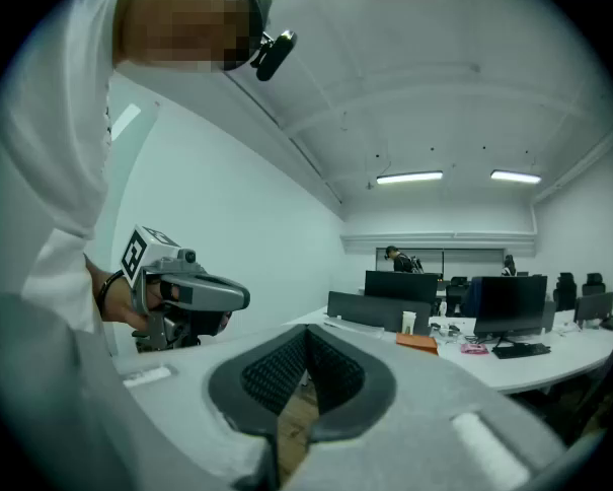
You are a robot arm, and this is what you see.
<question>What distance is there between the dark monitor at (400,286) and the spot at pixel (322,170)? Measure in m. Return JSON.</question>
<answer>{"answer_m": 3.09}</answer>
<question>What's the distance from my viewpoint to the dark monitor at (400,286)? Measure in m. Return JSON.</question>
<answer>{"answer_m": 1.15}</answer>
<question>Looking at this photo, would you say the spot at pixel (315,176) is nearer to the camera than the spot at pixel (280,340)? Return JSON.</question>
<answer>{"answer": false}</answer>
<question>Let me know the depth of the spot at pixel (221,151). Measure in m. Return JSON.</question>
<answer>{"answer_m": 1.29}</answer>
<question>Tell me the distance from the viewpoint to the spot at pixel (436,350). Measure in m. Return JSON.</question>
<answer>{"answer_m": 0.57}</answer>
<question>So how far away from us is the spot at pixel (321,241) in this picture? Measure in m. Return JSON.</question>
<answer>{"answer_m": 3.04}</answer>
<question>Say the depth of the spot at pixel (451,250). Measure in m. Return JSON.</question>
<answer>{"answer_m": 3.04}</answer>
